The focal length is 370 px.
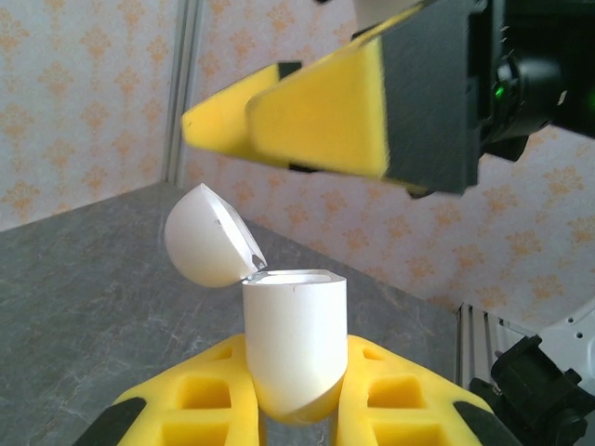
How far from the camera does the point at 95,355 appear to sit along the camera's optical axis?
1.368ft

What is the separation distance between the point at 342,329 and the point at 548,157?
68.1 centimetres

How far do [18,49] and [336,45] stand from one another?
0.503 metres

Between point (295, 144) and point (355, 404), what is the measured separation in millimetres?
66

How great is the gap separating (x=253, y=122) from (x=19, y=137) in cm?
62.9

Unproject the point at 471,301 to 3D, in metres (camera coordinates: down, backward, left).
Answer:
(0.154, -0.721, -0.355)

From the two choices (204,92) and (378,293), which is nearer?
(378,293)

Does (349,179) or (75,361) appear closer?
(75,361)

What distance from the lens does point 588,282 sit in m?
0.631

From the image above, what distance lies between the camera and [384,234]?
2.460ft

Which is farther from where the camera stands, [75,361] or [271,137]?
[75,361]

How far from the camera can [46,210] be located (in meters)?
0.651

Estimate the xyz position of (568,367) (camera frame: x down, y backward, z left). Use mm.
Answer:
(142, -359, -273)

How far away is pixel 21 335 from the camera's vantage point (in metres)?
0.415

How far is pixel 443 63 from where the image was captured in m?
0.098

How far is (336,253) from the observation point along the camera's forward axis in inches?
31.80

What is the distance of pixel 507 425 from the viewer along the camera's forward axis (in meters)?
0.412

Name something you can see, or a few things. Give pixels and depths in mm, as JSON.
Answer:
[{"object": "open white charging case", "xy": [294, 344], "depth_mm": 66}]
